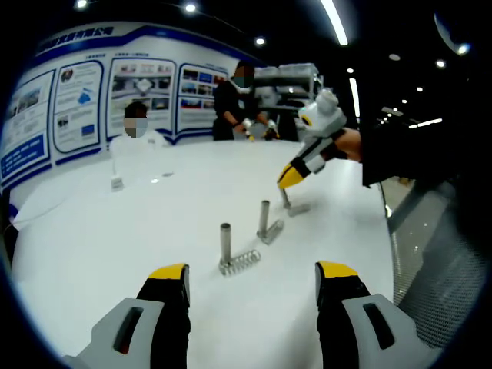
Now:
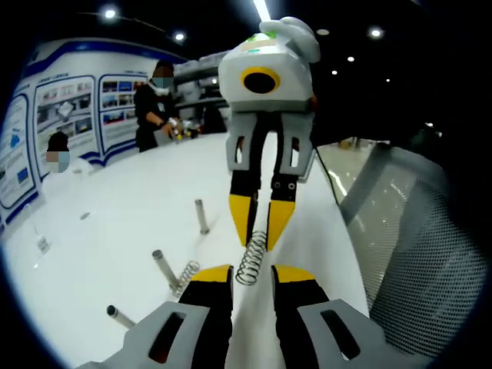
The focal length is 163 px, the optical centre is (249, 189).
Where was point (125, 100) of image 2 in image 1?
[204, 90]
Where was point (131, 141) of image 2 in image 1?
[205, 128]
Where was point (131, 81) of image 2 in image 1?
[211, 74]
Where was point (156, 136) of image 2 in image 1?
[233, 130]
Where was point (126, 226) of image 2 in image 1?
[214, 192]
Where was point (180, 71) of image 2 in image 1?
[260, 74]
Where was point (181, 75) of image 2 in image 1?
[260, 79]
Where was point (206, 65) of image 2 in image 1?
[285, 74]
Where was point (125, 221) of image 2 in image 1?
[212, 189]
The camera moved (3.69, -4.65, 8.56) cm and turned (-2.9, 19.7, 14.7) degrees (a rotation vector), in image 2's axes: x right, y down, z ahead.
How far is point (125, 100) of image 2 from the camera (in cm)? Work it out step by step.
Match in image 1: (204, 90)
Lens distortion: too large to triangulate
Depth by eye ≈ 153.2 cm
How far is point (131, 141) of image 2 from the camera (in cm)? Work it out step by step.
Match in image 1: (205, 128)
Lens distortion: too large to triangulate
Depth by eye ≈ 181.6 cm
